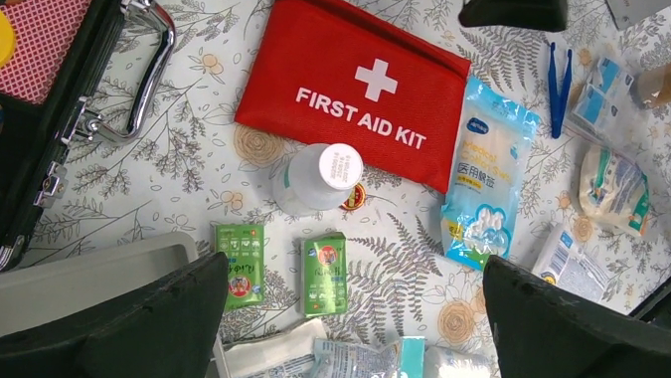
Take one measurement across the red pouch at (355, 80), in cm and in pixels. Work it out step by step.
Physical size ≈ 18.2 cm
Edges: (260, 47), (459, 116)
Size in the image = √((459 − 260)² + (116 − 47)²) = 211 px
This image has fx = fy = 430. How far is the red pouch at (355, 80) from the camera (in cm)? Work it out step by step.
Distance = focal length × physical size / size in the image = 430 × 18.2 / 211 = 37.1 cm
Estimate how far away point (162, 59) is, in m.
0.311
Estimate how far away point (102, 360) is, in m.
0.078
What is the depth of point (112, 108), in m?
0.304
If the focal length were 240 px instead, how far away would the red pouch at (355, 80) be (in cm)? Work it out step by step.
Distance = focal length × physical size / size in the image = 240 × 18.2 / 211 = 20.7 cm
